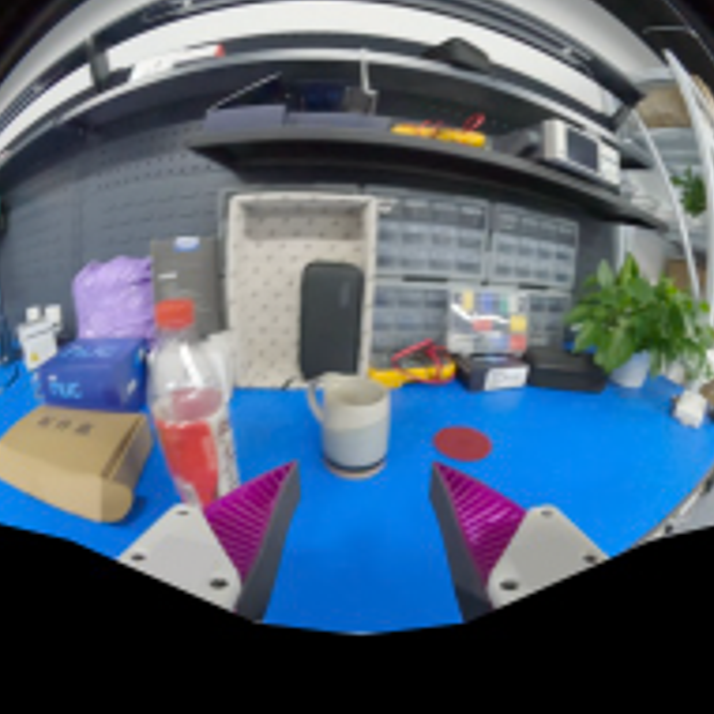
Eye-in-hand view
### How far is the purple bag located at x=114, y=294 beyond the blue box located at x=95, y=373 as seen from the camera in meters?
0.12 m, approximately.

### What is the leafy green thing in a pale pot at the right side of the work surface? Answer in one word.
Plant

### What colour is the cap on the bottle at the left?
The bottle's cap is red.

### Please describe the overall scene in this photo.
A two-fingered gripper reaches over a bright work surface, with a mug standing in front of it. Boxes, a bottle, a leafy plant and clear storage drawers are arranged around the sides and back. Dark shelves holding various items run along the wall above.

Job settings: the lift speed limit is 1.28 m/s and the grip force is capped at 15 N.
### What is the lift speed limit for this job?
1.28 m/s

